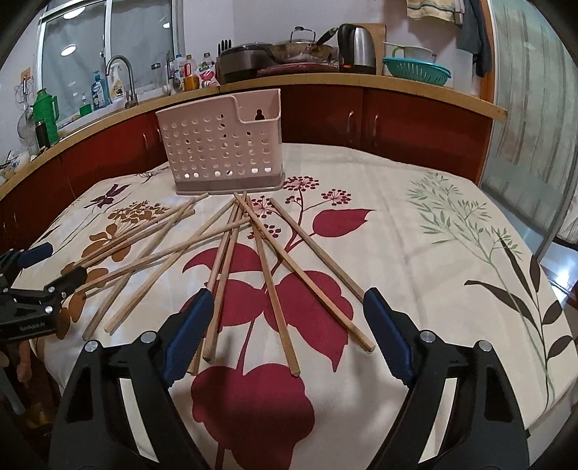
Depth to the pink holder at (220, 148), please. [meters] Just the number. 0.29
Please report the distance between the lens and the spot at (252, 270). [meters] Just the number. 0.20
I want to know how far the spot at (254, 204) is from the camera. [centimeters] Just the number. 30
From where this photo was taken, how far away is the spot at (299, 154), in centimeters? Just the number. 48
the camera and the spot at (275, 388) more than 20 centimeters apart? no
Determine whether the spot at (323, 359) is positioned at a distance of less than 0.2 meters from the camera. yes
